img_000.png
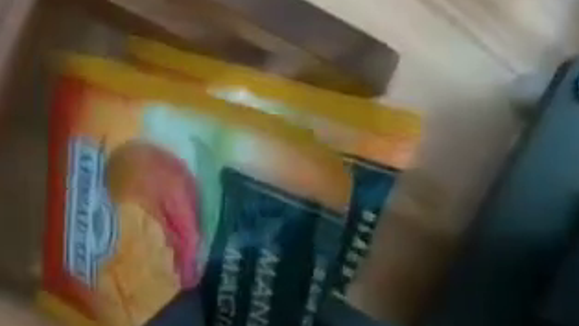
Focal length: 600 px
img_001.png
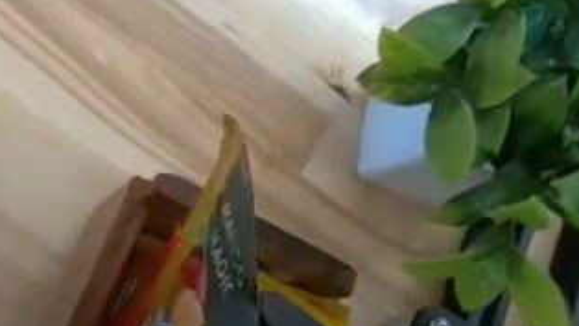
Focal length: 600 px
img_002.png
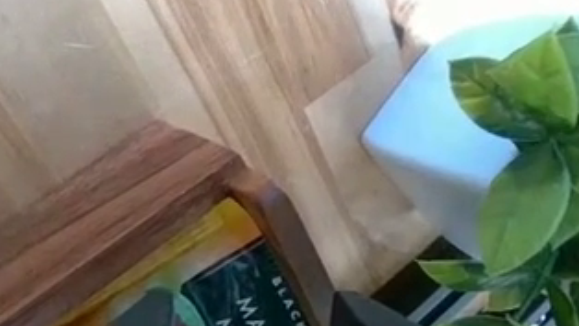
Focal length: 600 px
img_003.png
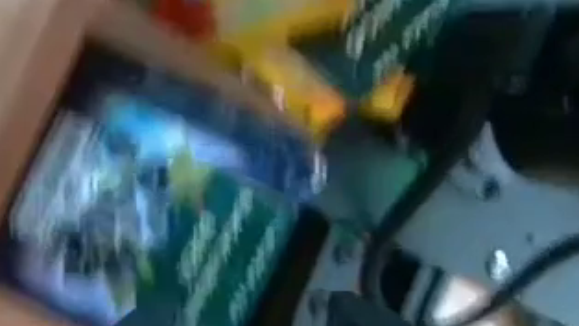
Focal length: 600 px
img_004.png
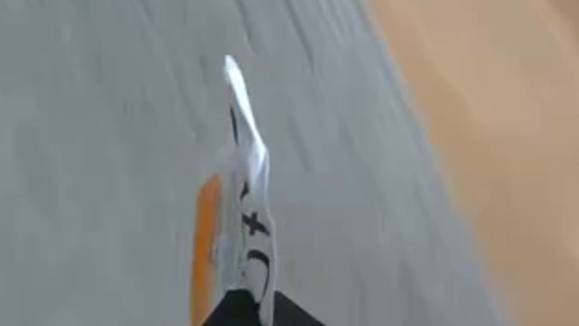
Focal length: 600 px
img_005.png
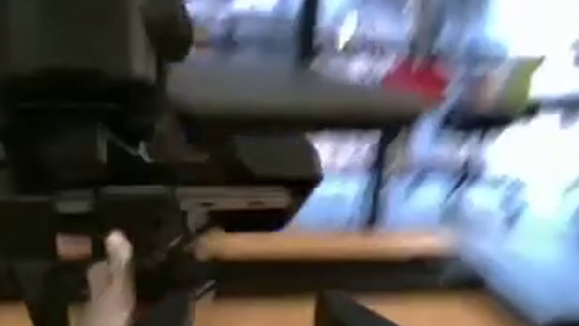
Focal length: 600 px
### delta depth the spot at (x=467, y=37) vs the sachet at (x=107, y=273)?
136.5 inches

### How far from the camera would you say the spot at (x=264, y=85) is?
43.4 inches

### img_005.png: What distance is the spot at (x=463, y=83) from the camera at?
100.4 inches

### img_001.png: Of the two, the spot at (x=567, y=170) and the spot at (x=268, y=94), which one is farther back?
the spot at (x=268, y=94)

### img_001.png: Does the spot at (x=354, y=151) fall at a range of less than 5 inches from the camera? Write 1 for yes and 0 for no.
0

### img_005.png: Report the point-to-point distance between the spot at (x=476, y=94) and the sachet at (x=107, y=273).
97.5 inches

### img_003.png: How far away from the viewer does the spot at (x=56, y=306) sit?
5.5 inches

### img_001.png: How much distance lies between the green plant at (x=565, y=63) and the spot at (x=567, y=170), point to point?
1.3 inches

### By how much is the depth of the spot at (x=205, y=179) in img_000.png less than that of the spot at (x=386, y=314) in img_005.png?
20.7 inches

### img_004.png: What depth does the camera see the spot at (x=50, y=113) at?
8.8 inches

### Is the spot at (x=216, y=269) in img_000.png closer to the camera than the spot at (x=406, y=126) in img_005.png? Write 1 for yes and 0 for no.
1

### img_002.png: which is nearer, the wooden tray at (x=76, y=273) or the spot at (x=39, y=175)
the wooden tray at (x=76, y=273)

